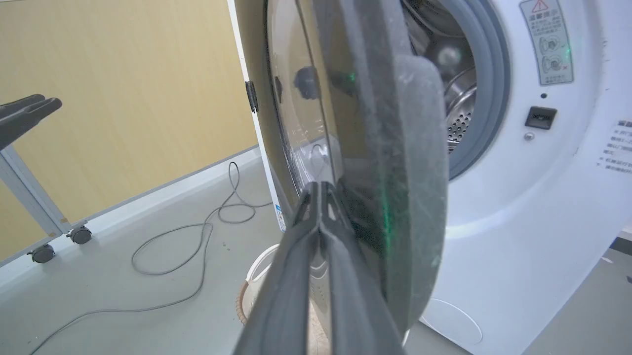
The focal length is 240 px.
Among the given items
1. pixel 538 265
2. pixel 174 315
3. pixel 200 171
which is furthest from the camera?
pixel 200 171

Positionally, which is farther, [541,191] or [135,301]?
[135,301]

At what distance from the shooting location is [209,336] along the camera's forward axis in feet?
1.810

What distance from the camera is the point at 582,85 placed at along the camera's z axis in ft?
0.679

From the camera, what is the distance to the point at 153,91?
868 millimetres

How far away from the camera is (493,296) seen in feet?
1.211

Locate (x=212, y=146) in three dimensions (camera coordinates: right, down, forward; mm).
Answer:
(-478, -145, 1116)

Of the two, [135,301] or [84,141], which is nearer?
[135,301]

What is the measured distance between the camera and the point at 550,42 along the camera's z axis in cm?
21.2

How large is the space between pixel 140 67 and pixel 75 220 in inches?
23.45

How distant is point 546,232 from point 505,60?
8.12 inches

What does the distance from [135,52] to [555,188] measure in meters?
1.110

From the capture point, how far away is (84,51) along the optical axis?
0.693 meters

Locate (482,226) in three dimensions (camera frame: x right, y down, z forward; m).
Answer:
(0.231, 0.068, 0.330)

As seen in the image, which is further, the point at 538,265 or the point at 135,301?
the point at 135,301

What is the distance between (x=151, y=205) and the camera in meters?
1.001

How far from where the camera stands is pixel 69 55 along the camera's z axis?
2.204ft

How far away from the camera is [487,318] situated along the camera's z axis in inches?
15.66

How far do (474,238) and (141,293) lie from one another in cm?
82.3

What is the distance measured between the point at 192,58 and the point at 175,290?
0.826 meters

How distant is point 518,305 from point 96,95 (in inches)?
46.79

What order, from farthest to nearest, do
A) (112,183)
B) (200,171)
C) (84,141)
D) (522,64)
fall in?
(200,171) > (112,183) > (84,141) > (522,64)

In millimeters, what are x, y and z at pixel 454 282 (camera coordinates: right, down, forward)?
(236, 179, 408)
